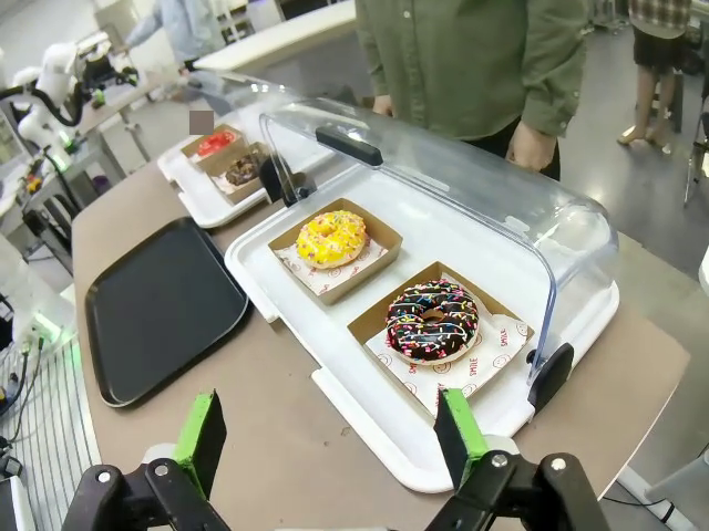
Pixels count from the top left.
Question: Depth ordering question: point column 140, row 406 in front of point column 425, row 402 relative to the camera? True or false?
Answer: false

Question: I need the actual distance from point column 263, row 409 to the sprinkled chocolate donut seen at column 432, row 321, not the on-screen one. Report lengths in meters.
Answer: ~0.20 m

Question: Distance, point column 85, row 311 to point column 274, row 395? Report lengths in meters.
Answer: ~0.43 m

Question: In this picture, how far from the camera is the sprinkled chocolate donut seen at column 432, row 321? Report lengths in meters.
Answer: ~0.38 m

Question: Looking from the camera, how much further away is point column 663, row 276 than point column 85, row 311? Report lengths in meters.
Answer: ~0.61 m

